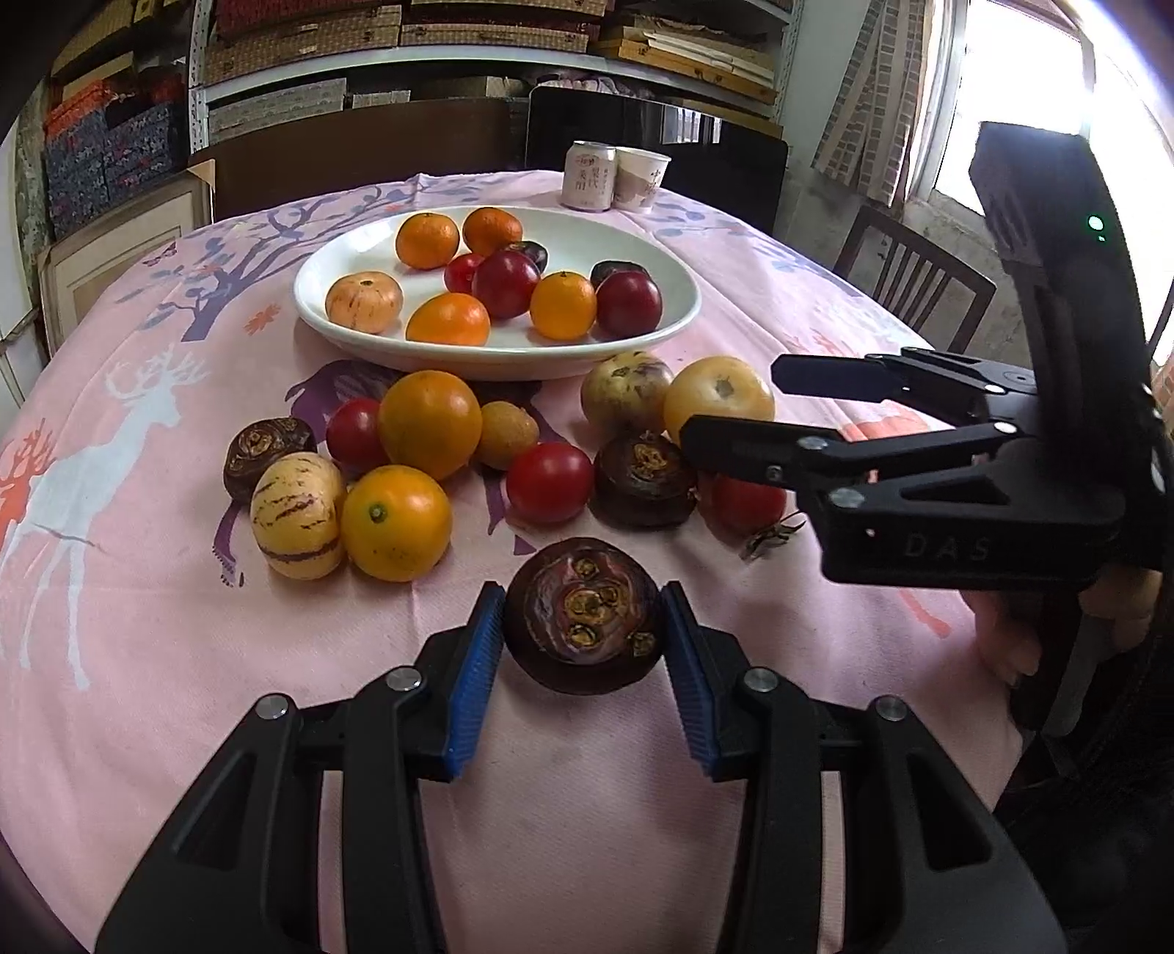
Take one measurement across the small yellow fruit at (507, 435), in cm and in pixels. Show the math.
Real size ~ 2.6 cm
Endpoints: (502, 471), (513, 404)
Apparent size = sqrt((513 - 502)**2 + (471 - 404)**2) = 68 px
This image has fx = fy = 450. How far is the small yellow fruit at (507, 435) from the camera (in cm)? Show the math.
Distance from the camera = focal length * real size / apparent size = 450 * 2.6 / 68 = 17.2 cm
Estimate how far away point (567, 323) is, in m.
0.225
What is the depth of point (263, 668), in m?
0.108
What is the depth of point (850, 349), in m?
0.318
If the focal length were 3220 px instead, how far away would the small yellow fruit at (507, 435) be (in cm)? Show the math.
Distance from the camera = focal length * real size / apparent size = 3220 * 2.6 / 68 = 123.1 cm
